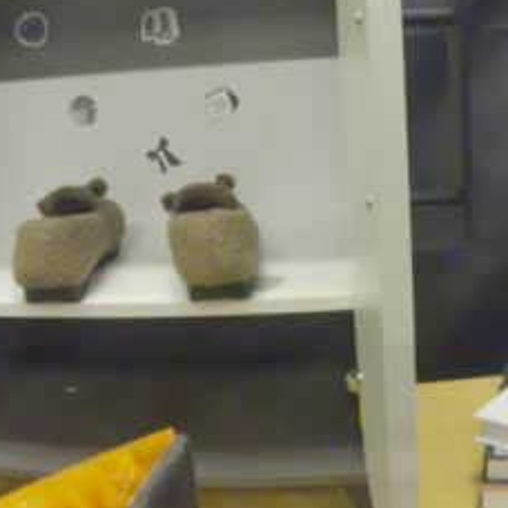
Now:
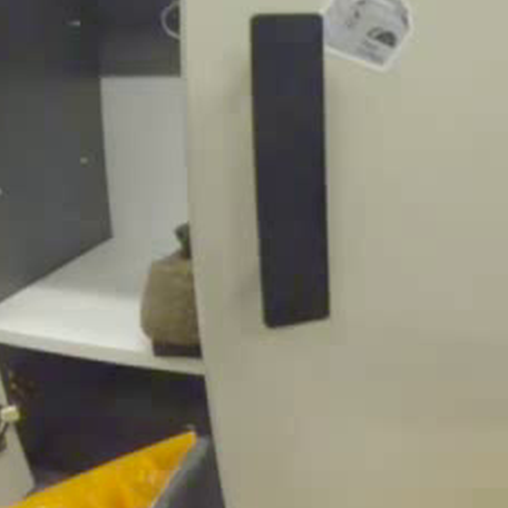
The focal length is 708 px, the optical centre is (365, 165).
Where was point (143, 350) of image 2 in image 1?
[18, 301]
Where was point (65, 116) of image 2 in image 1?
out of view
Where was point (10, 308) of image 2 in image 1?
out of view
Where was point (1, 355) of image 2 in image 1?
out of view
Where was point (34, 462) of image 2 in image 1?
out of view
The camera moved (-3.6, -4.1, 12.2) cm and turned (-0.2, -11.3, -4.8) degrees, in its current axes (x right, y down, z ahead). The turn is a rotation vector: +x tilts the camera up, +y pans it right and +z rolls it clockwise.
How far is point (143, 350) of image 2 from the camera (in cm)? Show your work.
Same point in image 1: (18, 301)
Lens distortion: too large to triangulate
Depth ≈ 50.3 cm
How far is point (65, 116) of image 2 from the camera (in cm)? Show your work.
Same point in image 1: out of view, so can't triangulate
Depth ≈ 66.1 cm
